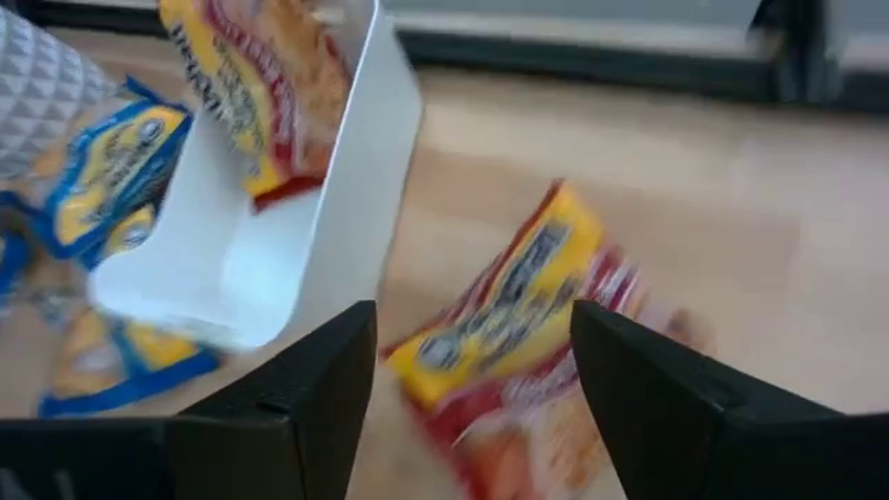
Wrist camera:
fingertips to the blue-and-yellow noodle packet at 103,171 under 84 centimetres? (yes/no)
yes
